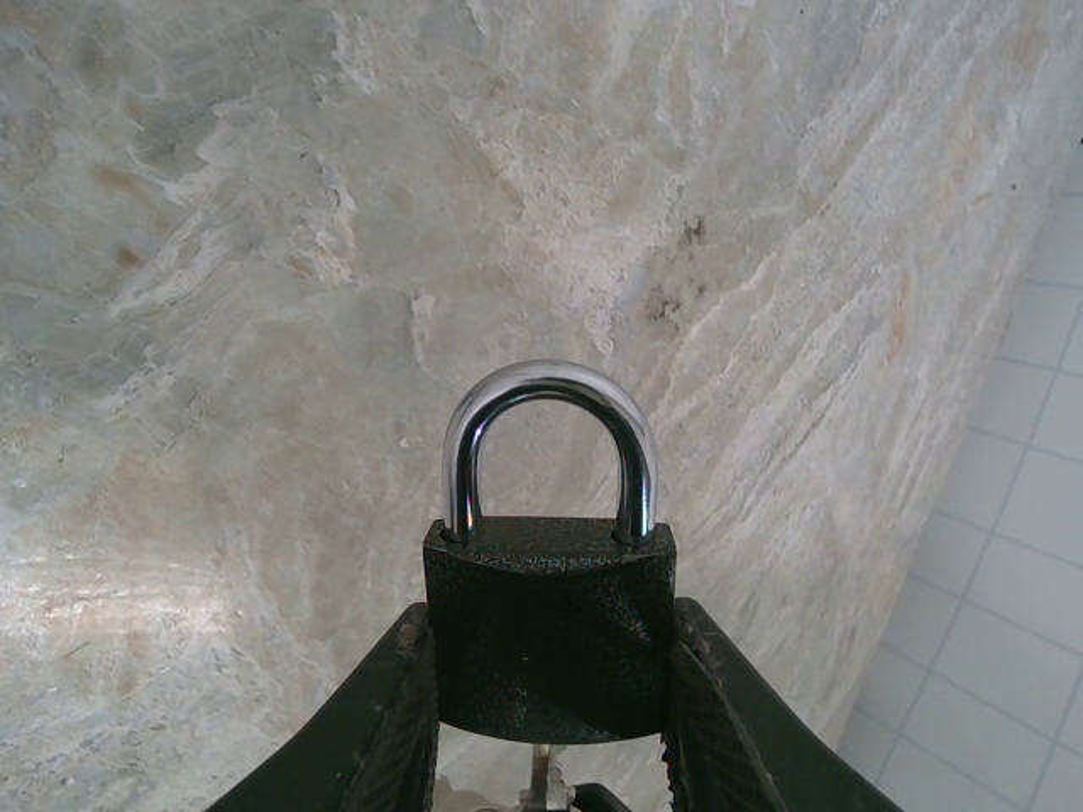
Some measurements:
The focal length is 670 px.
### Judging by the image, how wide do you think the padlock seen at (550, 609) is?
34 mm

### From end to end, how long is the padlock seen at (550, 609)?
52 mm

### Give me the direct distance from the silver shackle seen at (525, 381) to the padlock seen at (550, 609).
30 mm

